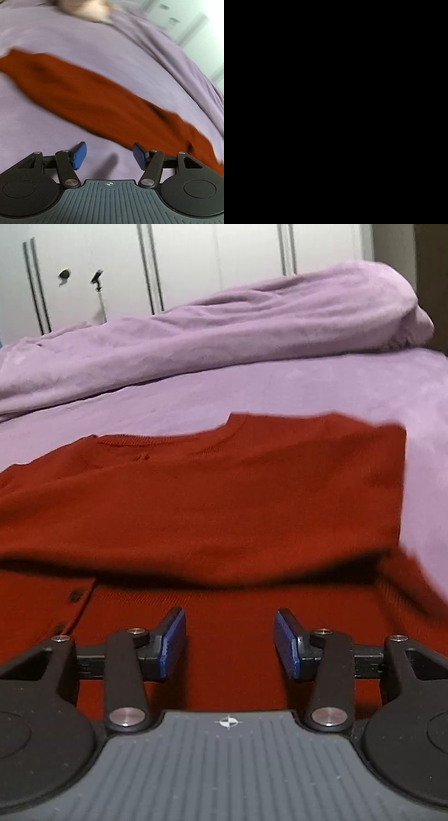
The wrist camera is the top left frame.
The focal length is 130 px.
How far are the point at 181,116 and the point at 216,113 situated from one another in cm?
43.2

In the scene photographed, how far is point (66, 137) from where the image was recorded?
15.7 centimetres

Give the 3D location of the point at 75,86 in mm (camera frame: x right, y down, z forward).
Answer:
(-59, -42, 202)

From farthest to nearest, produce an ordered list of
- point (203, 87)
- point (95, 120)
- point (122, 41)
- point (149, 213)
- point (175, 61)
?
1. point (203, 87)
2. point (175, 61)
3. point (122, 41)
4. point (95, 120)
5. point (149, 213)

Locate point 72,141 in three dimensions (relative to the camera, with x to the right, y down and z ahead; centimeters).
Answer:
(-5.1, 3.8, 15.9)

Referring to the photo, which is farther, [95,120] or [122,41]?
[122,41]

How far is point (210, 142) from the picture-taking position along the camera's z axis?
0.371m

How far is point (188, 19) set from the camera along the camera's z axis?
131.7 cm

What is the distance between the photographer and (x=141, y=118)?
9.52 inches

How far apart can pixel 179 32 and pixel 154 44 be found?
58.29 inches

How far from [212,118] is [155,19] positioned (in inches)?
71.19

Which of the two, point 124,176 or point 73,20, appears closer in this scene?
point 124,176

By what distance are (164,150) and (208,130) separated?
0.458 meters

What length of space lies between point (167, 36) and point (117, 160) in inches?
35.02

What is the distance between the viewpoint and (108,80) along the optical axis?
253 mm

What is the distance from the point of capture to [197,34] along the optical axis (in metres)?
1.375

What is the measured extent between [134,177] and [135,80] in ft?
0.847

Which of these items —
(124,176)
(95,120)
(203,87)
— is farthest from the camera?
(203,87)

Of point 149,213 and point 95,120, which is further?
point 95,120

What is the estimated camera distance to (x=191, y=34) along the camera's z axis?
1428 mm

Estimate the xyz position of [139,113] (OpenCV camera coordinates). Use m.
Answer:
(0.053, 0.004, 0.246)

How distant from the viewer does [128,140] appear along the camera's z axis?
0.201 metres

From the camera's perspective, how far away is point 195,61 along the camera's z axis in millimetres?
1602
